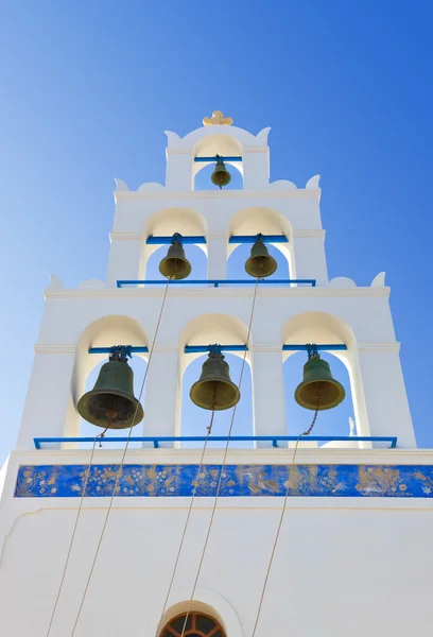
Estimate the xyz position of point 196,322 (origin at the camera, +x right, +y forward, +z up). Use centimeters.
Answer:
(-22, 849, -4)

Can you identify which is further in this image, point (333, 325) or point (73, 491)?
point (333, 325)

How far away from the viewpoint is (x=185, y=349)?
8578mm

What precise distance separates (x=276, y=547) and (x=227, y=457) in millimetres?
952

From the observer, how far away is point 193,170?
1124 centimetres

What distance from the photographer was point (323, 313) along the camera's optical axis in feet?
27.9

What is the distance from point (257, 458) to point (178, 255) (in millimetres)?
2845

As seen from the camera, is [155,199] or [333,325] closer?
[333,325]

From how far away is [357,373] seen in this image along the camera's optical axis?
811cm

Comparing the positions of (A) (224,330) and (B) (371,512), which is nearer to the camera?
(B) (371,512)

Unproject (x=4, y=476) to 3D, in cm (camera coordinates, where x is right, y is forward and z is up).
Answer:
(-195, 697, -145)

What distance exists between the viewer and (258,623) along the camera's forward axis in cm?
606

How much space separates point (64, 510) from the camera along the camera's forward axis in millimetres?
6754

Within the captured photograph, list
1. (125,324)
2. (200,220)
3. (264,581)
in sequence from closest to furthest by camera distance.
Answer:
(264,581) < (125,324) < (200,220)

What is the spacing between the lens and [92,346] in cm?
864

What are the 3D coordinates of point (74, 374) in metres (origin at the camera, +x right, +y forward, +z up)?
(-1.50, 8.02, -0.59)

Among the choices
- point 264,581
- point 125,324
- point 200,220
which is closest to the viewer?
point 264,581

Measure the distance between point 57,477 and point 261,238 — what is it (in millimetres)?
4146

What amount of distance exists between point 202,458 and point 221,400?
1.97 feet

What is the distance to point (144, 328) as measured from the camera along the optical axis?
8.32 m

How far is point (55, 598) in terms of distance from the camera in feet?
20.3

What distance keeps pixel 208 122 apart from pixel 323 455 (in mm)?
6589

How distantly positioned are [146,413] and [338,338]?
8.02ft
